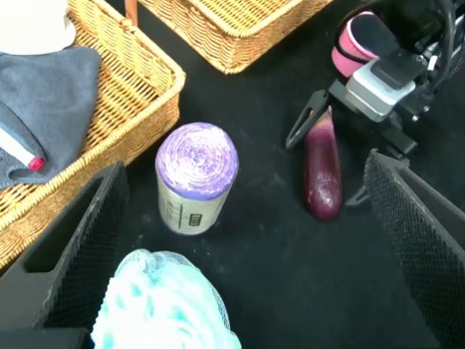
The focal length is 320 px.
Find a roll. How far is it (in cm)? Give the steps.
Pixel: (196, 160)
Opposite edges: (155, 161), (227, 193)
Span in pixels = √((227 − 155)² + (193 − 161)²) = 79 px
Physical span ≈ 5.9 cm
Depth = focal length × physical span ÷ span in pixels = 320 × 5.9 ÷ 79 = 23.9 cm
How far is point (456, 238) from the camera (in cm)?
8.5
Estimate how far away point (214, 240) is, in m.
0.33
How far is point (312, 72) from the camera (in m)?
0.46
